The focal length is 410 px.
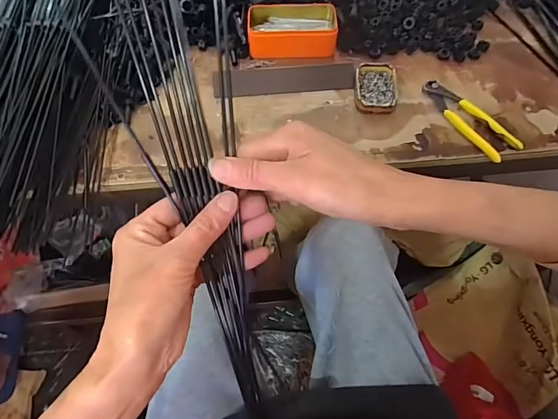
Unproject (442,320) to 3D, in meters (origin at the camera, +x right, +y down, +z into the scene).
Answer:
(0.423, 0.286, 1.054)

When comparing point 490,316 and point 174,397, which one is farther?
point 490,316

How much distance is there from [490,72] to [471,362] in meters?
0.69

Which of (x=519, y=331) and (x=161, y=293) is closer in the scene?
(x=161, y=293)

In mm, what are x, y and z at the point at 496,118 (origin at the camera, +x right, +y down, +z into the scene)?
(313, -130, 585)

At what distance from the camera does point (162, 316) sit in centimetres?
24.4

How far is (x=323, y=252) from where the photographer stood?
0.56m

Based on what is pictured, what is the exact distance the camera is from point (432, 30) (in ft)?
2.17

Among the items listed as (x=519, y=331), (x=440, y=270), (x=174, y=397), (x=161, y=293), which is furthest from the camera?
(x=440, y=270)

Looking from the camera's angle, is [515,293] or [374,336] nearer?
[374,336]

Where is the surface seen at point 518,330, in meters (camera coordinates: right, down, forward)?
(0.547, 0.276, 0.929)

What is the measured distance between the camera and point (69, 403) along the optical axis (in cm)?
23.7

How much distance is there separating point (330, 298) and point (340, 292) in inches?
0.68

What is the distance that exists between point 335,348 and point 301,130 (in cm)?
35.8

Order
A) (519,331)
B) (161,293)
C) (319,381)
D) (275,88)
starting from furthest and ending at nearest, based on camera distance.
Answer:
(519,331) → (275,88) → (319,381) → (161,293)

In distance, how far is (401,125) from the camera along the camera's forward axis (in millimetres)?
590

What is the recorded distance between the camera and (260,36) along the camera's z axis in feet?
2.13

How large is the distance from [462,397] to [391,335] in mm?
603

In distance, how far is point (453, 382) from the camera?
0.98 m

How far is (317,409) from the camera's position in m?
0.52

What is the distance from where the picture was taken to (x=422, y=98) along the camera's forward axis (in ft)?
2.00

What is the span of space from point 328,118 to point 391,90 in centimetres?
10.5

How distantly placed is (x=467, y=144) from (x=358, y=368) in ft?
1.09
